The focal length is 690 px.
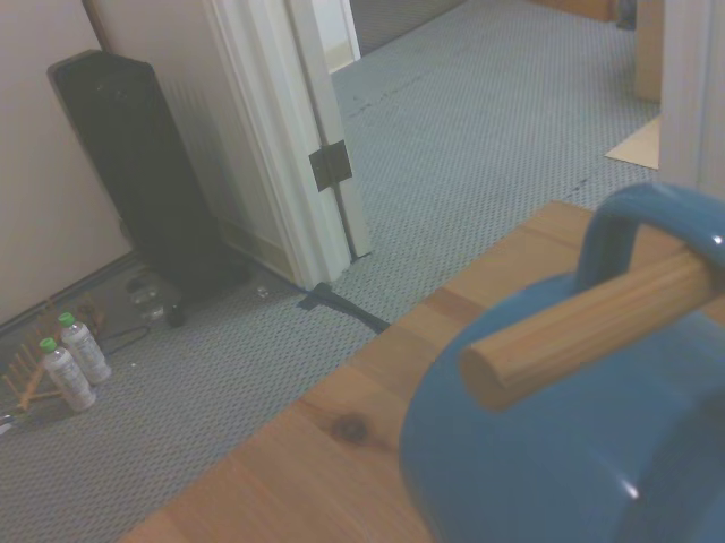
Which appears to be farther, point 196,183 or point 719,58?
point 196,183

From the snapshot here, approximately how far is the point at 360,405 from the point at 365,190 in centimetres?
174.5

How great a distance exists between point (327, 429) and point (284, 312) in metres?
1.323

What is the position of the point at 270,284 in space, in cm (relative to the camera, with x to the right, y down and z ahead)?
(-23.6, 2.4, 181.8)

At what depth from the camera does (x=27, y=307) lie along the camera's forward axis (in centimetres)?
196.8

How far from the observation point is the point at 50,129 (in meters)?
1.853

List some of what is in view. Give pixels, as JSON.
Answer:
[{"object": "mug", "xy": [566, 453]}, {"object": "wooden peg", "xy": [578, 328]}]

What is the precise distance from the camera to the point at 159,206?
162.8 cm

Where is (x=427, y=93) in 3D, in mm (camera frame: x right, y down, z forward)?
(249, -679, 2597)

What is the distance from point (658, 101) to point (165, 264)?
153.9 cm

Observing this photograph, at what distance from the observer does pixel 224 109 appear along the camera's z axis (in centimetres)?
158.6

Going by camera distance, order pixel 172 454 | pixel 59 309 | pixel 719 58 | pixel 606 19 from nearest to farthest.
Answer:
pixel 719 58
pixel 172 454
pixel 59 309
pixel 606 19

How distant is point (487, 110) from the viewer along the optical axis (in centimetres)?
237.2

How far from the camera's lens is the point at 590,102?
2.248 m

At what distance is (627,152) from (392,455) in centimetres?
181.2

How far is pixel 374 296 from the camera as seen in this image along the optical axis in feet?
5.512

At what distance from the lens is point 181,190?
1.645 metres
